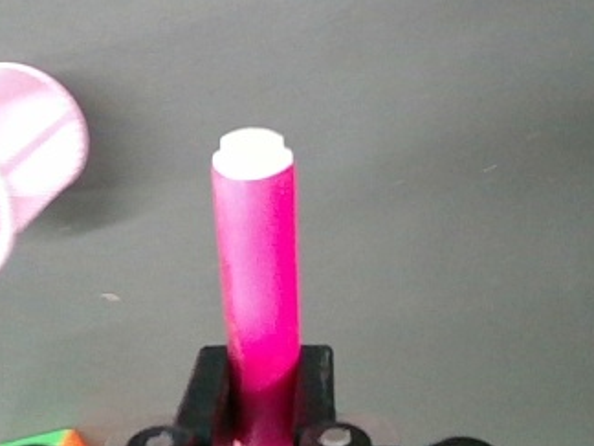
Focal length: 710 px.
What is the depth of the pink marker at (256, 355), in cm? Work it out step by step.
Actual span ≈ 1.4 cm
Edge pixels: (232, 357), (300, 352)
Span in the image = sqrt((300 - 232)^2 + (357 - 352)^2) = 68 px
Distance from the camera = focal length * actual span / span in the image = 710 * 1.4 / 68 = 14.6 cm
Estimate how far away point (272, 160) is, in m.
0.134
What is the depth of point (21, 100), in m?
0.359
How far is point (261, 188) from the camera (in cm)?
13.1
